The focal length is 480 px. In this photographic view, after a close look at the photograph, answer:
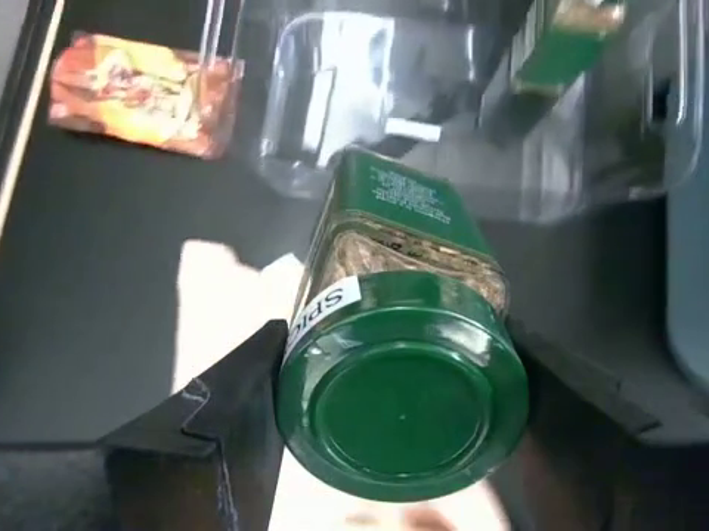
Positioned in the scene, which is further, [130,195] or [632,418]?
[130,195]

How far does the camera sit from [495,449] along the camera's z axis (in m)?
0.09

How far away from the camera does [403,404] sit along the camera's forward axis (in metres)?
0.08

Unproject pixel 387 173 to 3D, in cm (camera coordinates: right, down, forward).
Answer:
(0.9, -2.6, 13.6)

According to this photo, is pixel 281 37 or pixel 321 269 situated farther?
pixel 281 37

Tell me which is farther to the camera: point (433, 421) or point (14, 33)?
point (14, 33)

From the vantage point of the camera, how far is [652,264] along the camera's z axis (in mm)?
333

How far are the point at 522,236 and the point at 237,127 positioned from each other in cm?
22.0

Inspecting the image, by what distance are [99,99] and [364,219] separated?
31.1cm

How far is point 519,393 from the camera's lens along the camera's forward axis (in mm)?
82

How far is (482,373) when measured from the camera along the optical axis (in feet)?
0.26

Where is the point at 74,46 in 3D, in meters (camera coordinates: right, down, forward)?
(-0.201, -0.157, 0.338)

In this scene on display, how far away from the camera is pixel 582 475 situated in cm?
7.0

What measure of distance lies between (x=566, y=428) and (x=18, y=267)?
0.37 m

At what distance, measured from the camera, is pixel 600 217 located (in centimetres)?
33.8

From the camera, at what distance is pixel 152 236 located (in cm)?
33.6

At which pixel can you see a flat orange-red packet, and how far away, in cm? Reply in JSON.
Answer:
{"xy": [145, 93], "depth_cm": 34.0}

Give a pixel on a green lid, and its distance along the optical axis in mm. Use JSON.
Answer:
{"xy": [401, 351], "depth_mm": 77}

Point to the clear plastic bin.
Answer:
(372, 102)
